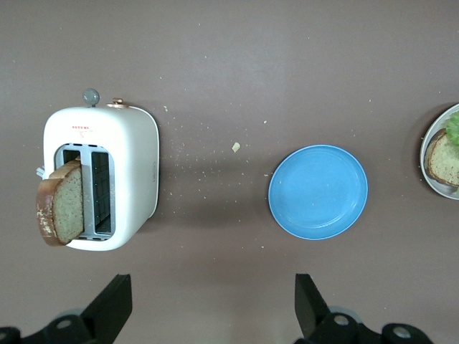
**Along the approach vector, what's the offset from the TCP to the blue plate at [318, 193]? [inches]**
Approx. 16.0 inches.

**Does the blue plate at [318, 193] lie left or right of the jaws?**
Pretty sure it's right.

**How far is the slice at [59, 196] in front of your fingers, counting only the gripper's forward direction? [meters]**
0.198 meters.

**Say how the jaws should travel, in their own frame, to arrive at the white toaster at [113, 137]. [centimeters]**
The fingertips will meet the white toaster at [113, 137] after a gripper-frame move of 15.8 centimeters to the left, 9.4 centimeters up and 23.8 centimeters forward.

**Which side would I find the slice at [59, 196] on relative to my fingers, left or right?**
Left, I think.

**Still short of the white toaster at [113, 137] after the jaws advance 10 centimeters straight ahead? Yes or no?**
Yes.

